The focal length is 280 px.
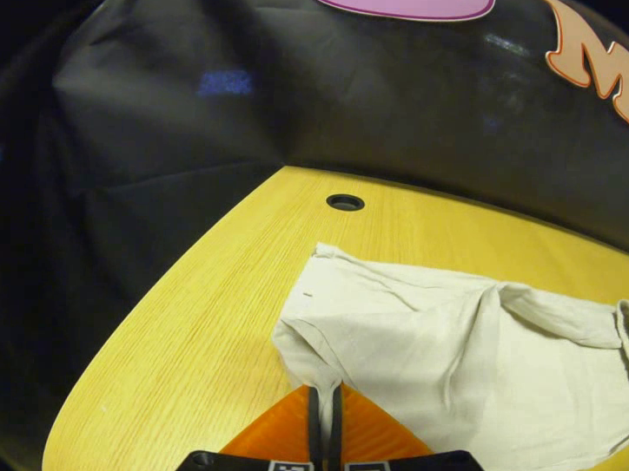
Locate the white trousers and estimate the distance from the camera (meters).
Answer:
(469,369), 0.132 meters

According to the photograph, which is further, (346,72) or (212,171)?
(212,171)

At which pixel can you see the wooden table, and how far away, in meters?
(182, 343), 0.160 meters

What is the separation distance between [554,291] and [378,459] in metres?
0.318

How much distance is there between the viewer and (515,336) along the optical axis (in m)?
0.162

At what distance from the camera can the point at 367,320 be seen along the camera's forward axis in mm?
177

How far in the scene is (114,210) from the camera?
0.464 metres

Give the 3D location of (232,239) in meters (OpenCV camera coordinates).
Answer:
(-0.085, 0.004, 0.278)

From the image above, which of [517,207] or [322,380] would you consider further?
[517,207]

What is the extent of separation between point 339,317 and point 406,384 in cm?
7.0

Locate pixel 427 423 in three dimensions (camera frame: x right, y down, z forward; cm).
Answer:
(5.9, 11.1, 10.5)

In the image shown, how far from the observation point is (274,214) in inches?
13.02

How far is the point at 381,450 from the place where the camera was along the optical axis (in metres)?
0.065

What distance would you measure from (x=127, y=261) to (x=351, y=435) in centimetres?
63.9

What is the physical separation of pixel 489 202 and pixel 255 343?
474mm

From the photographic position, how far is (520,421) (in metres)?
0.097

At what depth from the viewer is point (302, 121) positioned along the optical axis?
0.403m

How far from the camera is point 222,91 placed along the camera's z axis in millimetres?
368

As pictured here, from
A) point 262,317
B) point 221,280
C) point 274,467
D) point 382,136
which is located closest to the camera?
point 274,467
